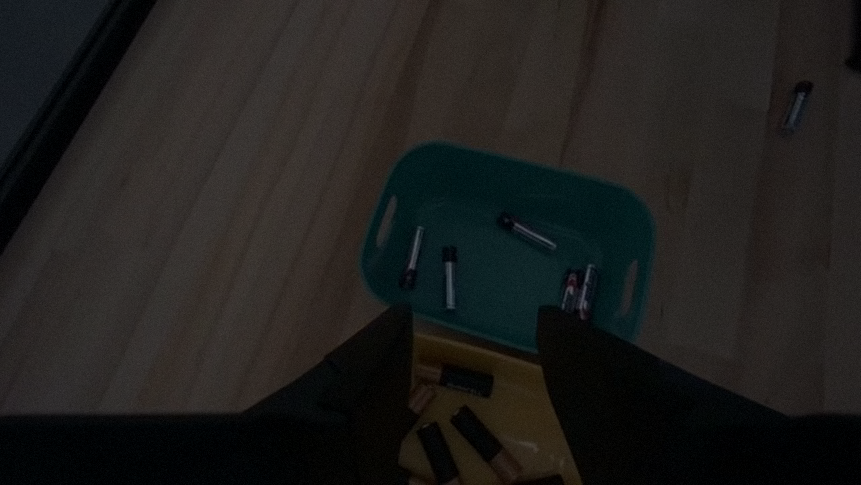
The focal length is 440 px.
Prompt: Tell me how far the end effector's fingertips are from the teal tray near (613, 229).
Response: around 19.3cm

